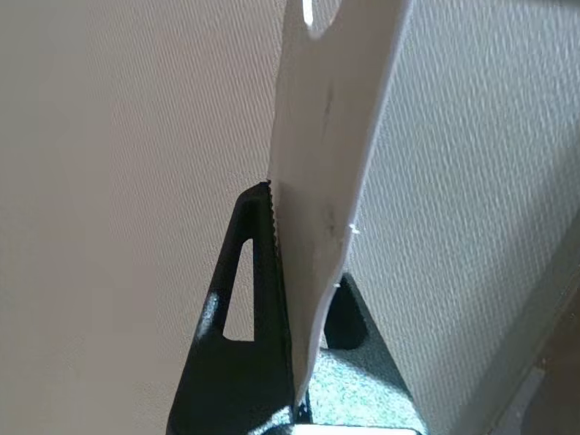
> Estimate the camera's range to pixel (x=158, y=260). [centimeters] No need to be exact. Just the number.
17
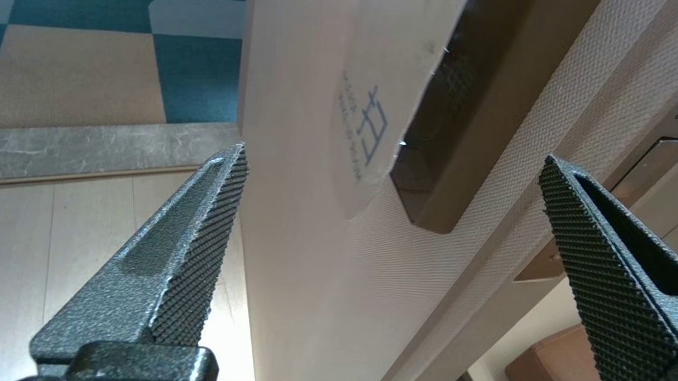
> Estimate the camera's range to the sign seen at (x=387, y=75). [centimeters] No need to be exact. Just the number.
15
